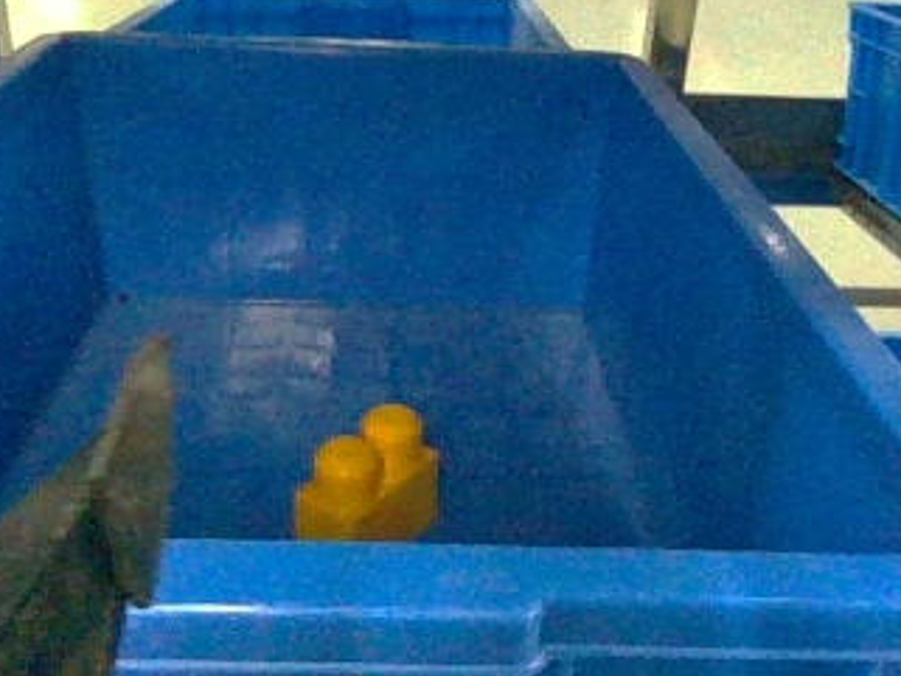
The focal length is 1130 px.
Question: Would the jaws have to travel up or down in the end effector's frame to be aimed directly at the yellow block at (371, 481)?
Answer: down

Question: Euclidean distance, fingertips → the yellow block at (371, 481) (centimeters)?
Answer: 37.7 cm

